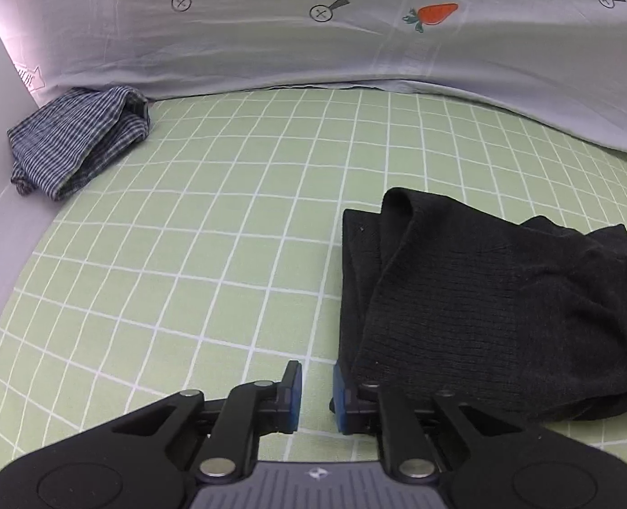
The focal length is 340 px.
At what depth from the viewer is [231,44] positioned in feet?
1.30

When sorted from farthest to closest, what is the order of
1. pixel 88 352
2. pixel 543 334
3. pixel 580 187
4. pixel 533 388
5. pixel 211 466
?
pixel 580 187 > pixel 88 352 > pixel 543 334 > pixel 533 388 > pixel 211 466

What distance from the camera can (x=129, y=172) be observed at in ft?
1.14

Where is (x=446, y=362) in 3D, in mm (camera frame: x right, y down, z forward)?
(71, 56, 163)

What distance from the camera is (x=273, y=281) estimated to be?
0.807ft

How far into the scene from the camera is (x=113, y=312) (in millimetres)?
238

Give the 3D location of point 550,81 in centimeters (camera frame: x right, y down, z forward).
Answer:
(34.2, -26.8, 35.9)

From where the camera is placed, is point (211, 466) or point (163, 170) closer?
point (211, 466)

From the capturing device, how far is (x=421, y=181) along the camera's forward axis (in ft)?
1.00

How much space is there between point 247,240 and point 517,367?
215 millimetres

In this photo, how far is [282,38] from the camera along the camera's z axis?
1.273 ft

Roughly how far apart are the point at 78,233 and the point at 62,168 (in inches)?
4.04

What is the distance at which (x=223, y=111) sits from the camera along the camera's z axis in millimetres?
407

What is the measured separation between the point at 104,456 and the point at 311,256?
21.4 cm

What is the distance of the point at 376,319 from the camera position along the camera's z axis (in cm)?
18.1

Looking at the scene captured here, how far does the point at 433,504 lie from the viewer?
4.5 centimetres

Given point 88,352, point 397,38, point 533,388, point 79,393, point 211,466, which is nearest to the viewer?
point 211,466

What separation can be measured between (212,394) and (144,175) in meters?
0.26

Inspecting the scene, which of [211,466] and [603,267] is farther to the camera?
[603,267]

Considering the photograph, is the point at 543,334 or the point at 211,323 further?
the point at 211,323

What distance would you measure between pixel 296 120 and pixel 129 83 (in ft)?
1.02

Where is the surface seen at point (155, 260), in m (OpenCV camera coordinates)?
(-0.134, 0.002, 0.266)

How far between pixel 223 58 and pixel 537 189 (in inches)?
17.21
